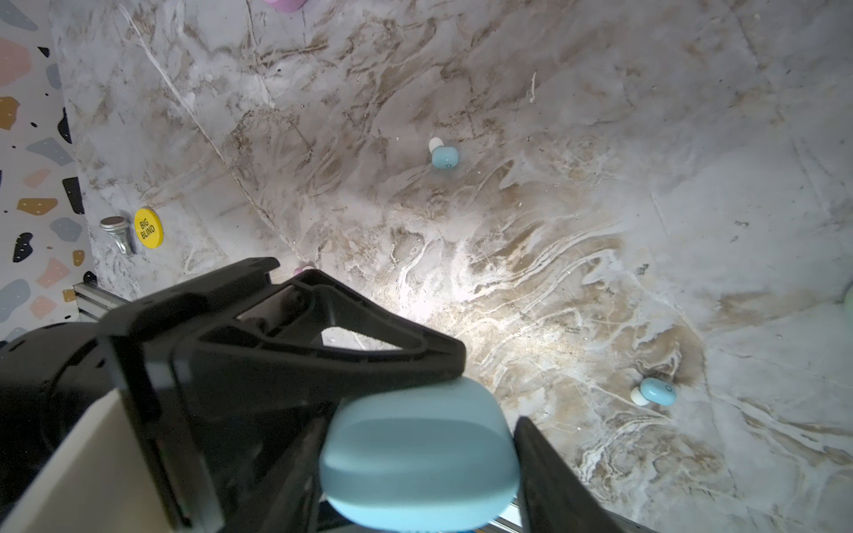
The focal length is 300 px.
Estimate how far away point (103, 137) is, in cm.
40.0
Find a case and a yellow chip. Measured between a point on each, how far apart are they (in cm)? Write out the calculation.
Case: at (420, 456), depth ≈ 8.3 cm
Yellow chip: at (148, 229), depth ≈ 40.2 cm
Gap in the image plane ≈ 37.9 cm
Depth gap = 40.2 − 8.3 = 31.9 cm
Distance = √(gap in the image plane² + depth gap²) = √(37.9² + 31.9²) = 49.5 cm
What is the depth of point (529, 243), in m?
0.24
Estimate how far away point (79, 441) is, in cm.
7.5
